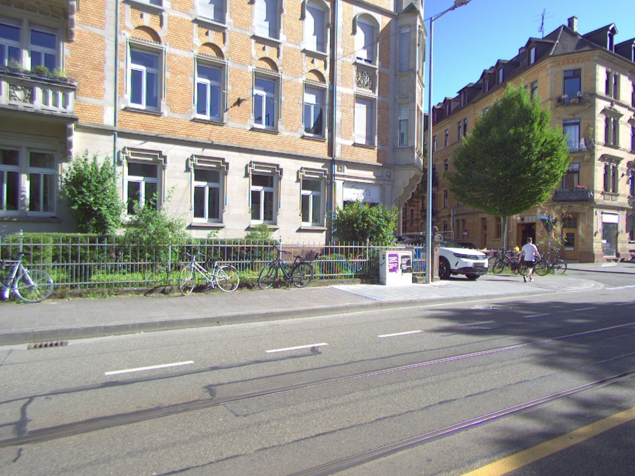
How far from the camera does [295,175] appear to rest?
1855cm

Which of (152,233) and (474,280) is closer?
(152,233)

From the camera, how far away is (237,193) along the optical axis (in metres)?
17.2

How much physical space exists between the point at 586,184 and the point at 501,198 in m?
16.0

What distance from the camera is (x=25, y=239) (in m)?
8.57

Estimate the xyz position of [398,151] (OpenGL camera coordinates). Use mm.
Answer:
(4153, 4250, -21326)

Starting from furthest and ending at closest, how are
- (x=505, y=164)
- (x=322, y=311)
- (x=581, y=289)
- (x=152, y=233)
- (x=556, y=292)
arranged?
1. (x=505, y=164)
2. (x=581, y=289)
3. (x=556, y=292)
4. (x=152, y=233)
5. (x=322, y=311)

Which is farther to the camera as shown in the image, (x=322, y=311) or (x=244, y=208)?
(x=244, y=208)

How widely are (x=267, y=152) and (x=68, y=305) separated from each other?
37.7 ft

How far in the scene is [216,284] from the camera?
1042cm

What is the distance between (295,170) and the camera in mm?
18610

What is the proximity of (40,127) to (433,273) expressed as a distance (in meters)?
14.1

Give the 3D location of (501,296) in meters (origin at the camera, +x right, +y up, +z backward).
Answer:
(5.13, -1.56, -11.67)

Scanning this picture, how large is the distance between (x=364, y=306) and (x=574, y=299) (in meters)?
5.65

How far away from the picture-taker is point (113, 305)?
7.96 meters

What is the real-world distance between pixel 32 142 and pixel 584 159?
35376 mm

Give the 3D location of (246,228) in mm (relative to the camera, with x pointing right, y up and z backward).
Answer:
(-3001, 407, -17325)

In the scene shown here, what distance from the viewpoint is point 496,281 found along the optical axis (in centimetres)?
1457

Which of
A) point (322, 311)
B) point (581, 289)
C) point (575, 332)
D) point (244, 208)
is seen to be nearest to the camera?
point (575, 332)

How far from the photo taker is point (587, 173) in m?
32.2

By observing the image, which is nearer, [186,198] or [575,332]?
[575,332]

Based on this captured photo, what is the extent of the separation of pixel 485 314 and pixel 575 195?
28.7 m

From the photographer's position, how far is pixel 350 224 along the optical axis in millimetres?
15897
